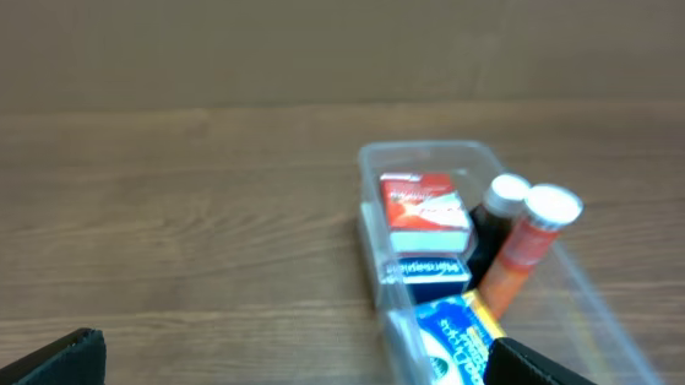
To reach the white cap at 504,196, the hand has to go right.
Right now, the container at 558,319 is 36.9 centimeters from the gripper tips.
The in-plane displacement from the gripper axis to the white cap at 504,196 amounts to 16.7 centimeters right and 5.6 centimeters down.
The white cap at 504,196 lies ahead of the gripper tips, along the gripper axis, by 21.9 centimeters.
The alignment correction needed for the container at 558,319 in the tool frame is 24.4 centimeters right and 17.7 centimeters down.
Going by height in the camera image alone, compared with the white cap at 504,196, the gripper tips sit lower.
